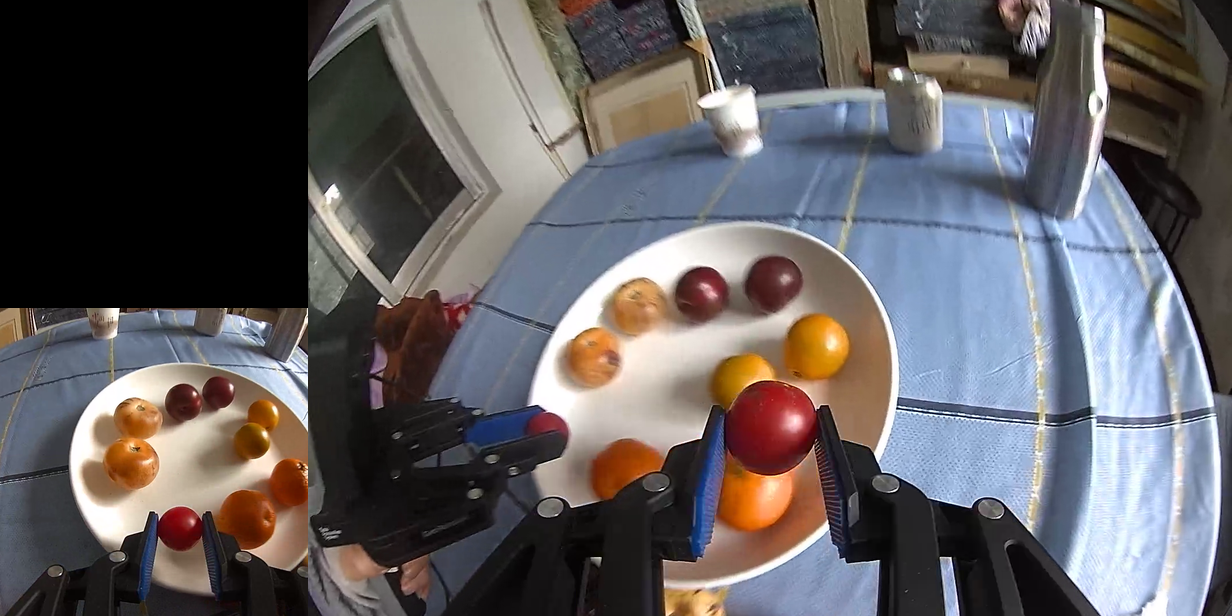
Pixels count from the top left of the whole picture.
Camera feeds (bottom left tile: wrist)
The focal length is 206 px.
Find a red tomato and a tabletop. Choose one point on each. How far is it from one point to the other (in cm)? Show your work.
Red tomato: at (179, 528), depth ≈ 11.1 cm
Tabletop: at (15, 447), depth ≈ 18.8 cm
Difference in the image plane ≈ 20.4 cm
Depth difference = 18.8 − 11.1 = 7.7 cm
Total distance = √(difference in the image plane² + depth difference²) = √(20.4² + 7.7²) = 21.8 cm
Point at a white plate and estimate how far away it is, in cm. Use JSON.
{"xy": [102, 435], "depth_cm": 18.6}
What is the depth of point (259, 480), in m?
0.20
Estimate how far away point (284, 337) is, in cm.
33.5
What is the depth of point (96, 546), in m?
0.15
